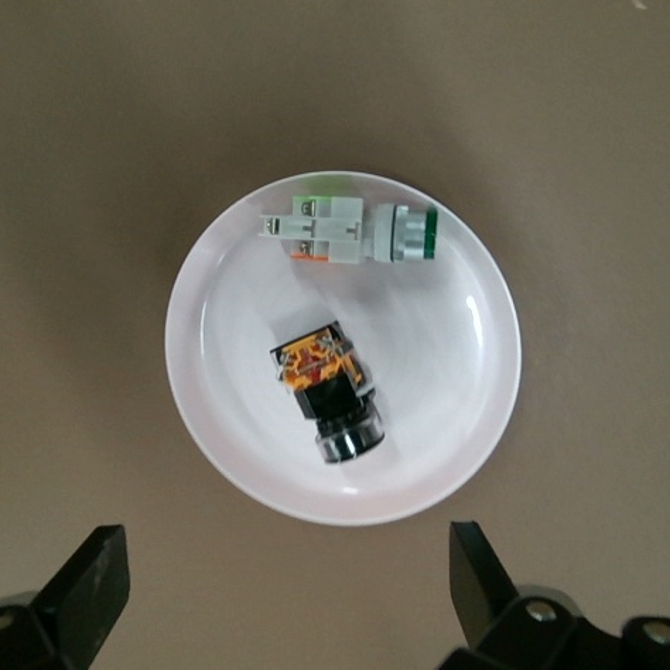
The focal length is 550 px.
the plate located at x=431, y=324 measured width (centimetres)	18.4
